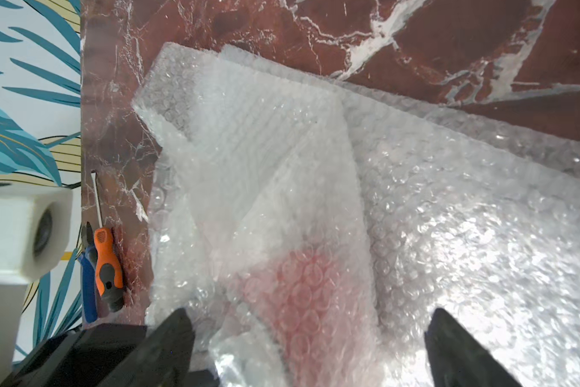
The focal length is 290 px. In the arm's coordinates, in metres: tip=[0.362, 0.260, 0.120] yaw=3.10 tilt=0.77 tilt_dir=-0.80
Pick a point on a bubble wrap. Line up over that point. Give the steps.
Bubble wrap: pixel (578, 279)
Spot straight below the gripper: (403, 253)
Offset right in the picture ≈ 0.079 m
Offset up in the picture ≈ 0.001 m
Picture right, in the arm's axes = (cos(yaw), sin(yaw)) = (cos(3.10), sin(3.10)) = (-0.999, 0.042)
Picture up, in the arm's axes = (-sin(yaw), cos(yaw)) = (-0.042, -0.999)
Move = offset right × picture right + offset up × picture up = 0.079 × (-0.999, 0.042) + 0.001 × (-0.042, -0.999) = (-0.079, 0.002) m
New position = tip + move = (0.362, 0.260) + (-0.079, 0.002) = (0.283, 0.262) m
Length of the move = √((-0.079)² + 0.002²) = 0.079 m
Lined up already (within 0.02 m)? 0.079 ≥ 0.02, so no
